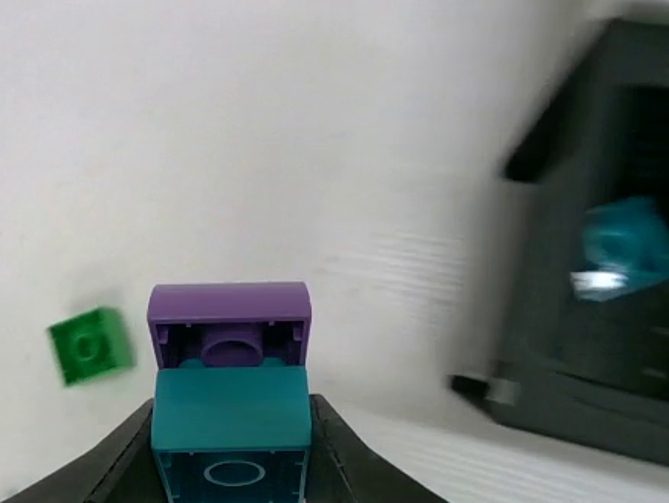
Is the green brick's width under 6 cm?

yes

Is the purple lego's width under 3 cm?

yes

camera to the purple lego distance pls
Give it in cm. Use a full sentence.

Judging by eye, the purple lego is 13.0 cm from the camera.

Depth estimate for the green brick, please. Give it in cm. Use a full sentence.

The estimated depth of the green brick from the camera is 29.5 cm.

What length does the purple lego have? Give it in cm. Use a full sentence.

Physically, the purple lego is about 3.3 cm in length.

